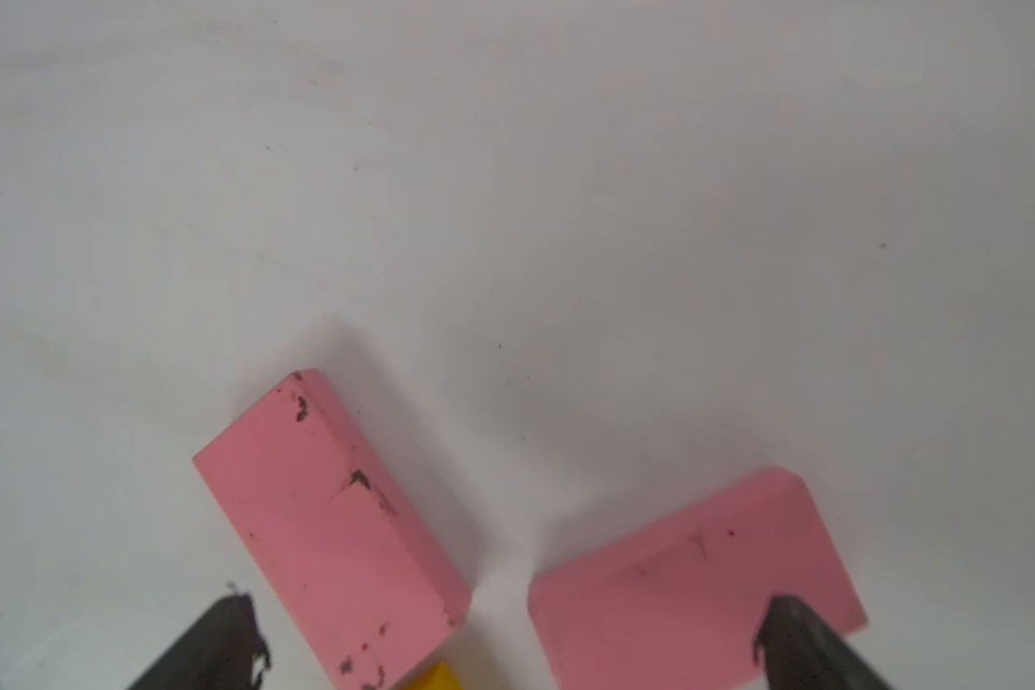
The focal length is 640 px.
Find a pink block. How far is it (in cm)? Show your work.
Position in the image: (375, 595)
Edge pixels: (248, 411), (420, 663)
Span in the image = √((420 - 248)² + (663 - 411)²) = 305 px
Actual span ≈ 6.1 cm
Distance from the camera = focal length × actual span / span in the image = 640 × 6.1 / 305 = 12.8 cm
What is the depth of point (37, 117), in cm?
16.5
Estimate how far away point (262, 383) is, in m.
0.153
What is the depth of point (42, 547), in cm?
15.2
